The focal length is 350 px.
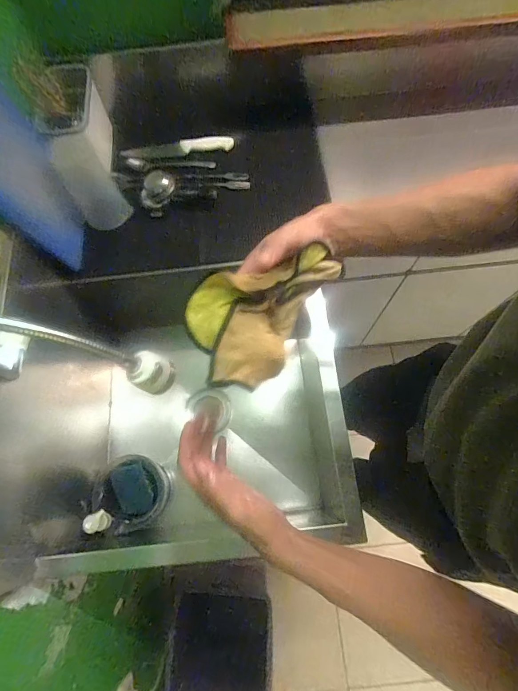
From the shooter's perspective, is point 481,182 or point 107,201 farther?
point 107,201

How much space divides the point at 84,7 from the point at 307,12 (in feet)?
1.443

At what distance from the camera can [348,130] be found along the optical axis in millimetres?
872

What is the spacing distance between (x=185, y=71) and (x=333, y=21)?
0.342 metres

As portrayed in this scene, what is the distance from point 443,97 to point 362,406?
783mm

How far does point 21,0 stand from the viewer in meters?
0.656

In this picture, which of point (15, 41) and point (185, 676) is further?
point (185, 676)

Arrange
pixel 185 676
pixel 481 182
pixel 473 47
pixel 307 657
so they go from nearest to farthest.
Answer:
pixel 481 182
pixel 473 47
pixel 185 676
pixel 307 657

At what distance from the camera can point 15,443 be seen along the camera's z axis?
917mm

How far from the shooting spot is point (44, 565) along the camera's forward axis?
1.880 feet

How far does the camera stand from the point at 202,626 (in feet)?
3.267

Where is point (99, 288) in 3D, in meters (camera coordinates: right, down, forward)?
(-0.353, -0.125, 0.785)

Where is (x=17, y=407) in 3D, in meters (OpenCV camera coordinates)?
(-0.643, 0.164, 0.945)

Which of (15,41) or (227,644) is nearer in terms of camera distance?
(15,41)

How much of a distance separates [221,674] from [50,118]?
139.7 centimetres

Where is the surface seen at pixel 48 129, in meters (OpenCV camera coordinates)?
(-0.429, -0.439, 0.721)

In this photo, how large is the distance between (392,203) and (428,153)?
0.656 meters

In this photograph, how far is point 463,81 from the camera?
836mm

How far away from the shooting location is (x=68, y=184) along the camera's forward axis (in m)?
0.711

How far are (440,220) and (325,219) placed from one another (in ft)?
0.410

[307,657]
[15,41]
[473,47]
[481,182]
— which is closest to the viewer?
[481,182]

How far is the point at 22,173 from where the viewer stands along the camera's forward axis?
66.1 cm

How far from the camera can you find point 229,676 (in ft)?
3.108
